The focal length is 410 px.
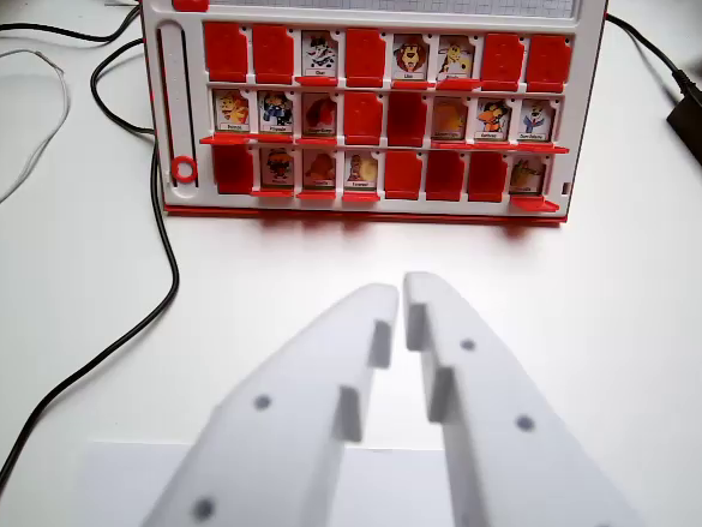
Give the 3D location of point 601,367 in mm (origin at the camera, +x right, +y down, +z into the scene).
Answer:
(165, 69, 275)

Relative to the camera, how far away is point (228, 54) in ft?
0.903

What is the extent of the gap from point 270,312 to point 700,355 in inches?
11.53

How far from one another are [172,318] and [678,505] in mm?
329

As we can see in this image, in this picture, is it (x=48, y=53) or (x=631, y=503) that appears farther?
(x=48, y=53)

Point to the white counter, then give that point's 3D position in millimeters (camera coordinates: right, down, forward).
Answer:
[642, 319], at (204, 39, 290)

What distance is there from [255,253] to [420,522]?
20.0cm

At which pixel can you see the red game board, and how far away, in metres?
(366,103), 0.287 metres

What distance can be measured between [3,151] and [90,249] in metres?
0.135

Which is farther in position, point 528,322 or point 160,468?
point 528,322

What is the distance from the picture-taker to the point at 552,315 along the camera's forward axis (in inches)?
11.47

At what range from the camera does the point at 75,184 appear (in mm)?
331

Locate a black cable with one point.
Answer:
(114, 343)

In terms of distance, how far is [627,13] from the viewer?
44.6cm

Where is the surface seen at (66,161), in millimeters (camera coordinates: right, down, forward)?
(-232, -84, 341)

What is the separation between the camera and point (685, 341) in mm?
283

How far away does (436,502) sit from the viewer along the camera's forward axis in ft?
0.779

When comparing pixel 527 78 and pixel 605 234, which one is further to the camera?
pixel 605 234

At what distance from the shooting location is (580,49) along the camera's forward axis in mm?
271

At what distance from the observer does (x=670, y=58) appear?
1.357ft
